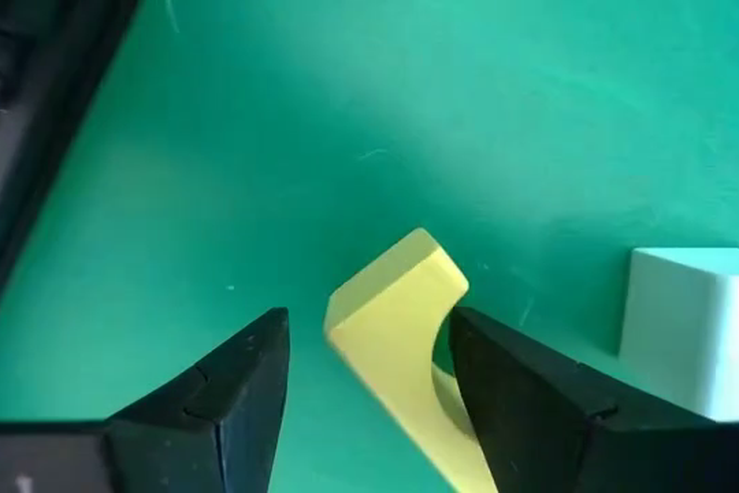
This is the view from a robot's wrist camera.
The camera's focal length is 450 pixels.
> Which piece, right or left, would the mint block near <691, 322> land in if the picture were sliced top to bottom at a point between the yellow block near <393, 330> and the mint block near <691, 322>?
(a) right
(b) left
(a)
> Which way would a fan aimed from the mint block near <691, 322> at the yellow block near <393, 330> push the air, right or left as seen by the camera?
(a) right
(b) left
(b)
